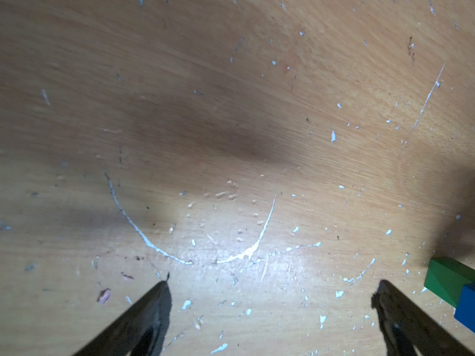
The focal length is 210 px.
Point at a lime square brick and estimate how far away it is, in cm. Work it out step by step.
Position in the image: (450, 274)
Opposite edges: (445, 300), (463, 264)
Apparent size = sqrt((463 - 445)^2 + (300 - 264)^2) = 40 px
Actual size ≈ 4.1 cm
Distance from the camera = focal length * actual size / apparent size = 210 * 4.1 / 40 = 21.5 cm
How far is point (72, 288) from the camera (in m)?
0.115
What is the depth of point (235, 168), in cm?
13.4
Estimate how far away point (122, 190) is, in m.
0.115
